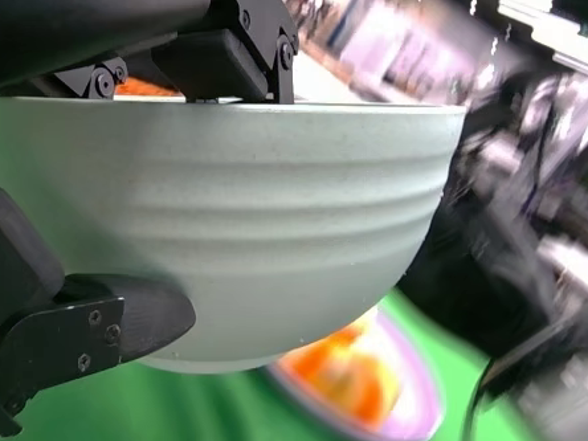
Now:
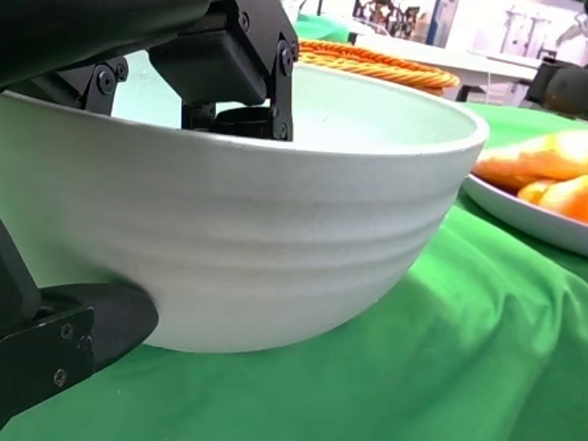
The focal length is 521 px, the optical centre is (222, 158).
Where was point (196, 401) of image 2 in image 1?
out of view
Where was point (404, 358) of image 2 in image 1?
out of view
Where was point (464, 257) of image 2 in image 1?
[186, 404]
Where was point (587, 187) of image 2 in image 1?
[321, 344]
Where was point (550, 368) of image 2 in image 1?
out of view
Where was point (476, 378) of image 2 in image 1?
out of view
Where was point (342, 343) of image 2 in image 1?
out of view
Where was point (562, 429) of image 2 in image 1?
out of view
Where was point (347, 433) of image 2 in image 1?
out of view
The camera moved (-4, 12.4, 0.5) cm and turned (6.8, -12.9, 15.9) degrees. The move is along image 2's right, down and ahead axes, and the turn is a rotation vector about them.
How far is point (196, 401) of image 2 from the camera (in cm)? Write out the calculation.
Match in image 1: out of view, so can't triangulate
Estimated depth ≈ 17.2 cm
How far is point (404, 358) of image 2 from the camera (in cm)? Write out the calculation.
Match in image 1: out of view, so can't triangulate
Estimated depth ≈ 21.8 cm
